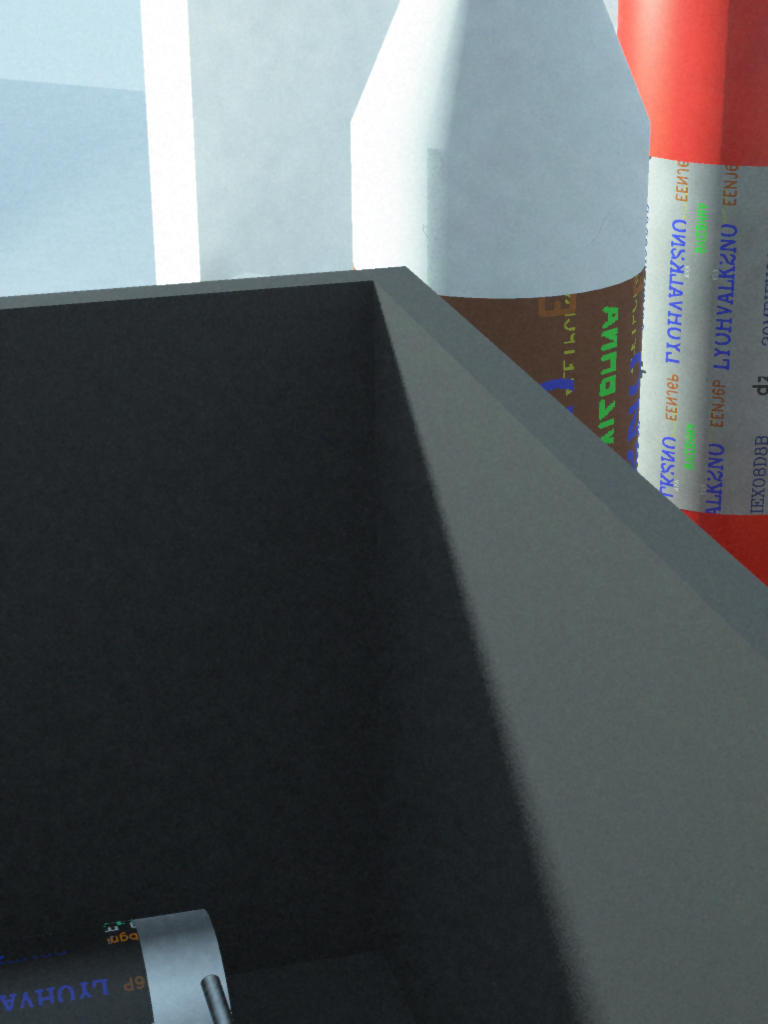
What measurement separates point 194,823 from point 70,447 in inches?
3.79

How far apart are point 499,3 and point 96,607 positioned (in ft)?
0.561

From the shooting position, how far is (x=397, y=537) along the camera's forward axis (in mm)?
399

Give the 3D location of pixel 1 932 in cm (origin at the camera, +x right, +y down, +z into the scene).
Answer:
(-8.7, 9.6, 42.9)

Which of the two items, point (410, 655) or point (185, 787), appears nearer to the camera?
point (410, 655)

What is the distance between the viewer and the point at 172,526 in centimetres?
40.4

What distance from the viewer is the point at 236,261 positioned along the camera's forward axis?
2.810 m

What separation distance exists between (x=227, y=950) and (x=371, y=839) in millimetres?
43

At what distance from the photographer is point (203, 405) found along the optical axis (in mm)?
396

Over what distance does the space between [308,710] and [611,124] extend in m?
0.158

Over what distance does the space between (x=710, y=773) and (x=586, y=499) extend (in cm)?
5.2

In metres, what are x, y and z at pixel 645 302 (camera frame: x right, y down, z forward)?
(0.085, -0.068, 0.611)

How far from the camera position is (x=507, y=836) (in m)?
0.343

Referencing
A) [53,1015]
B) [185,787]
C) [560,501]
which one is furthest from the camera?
[185,787]

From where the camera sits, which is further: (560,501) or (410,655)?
(410,655)

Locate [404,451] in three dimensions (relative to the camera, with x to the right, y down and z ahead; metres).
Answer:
(0.004, -0.012, 0.386)

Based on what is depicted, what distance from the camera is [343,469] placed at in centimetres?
41.0

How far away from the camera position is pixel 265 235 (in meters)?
2.865

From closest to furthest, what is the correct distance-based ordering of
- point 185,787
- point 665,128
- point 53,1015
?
point 53,1015 < point 185,787 < point 665,128

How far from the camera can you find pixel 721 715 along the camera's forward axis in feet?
0.794

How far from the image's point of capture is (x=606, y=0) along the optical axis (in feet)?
7.847

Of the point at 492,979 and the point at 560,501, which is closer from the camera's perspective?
the point at 560,501

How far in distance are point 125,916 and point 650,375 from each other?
0.891ft
